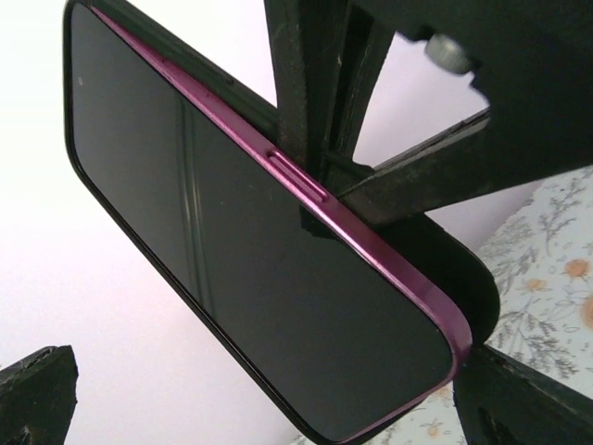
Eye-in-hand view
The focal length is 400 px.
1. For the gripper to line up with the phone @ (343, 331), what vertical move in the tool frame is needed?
Nudge it 6 mm up.
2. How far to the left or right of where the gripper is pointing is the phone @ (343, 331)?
19 mm to the right, approximately.
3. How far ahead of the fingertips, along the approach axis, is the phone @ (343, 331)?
About 5 mm, forward only.
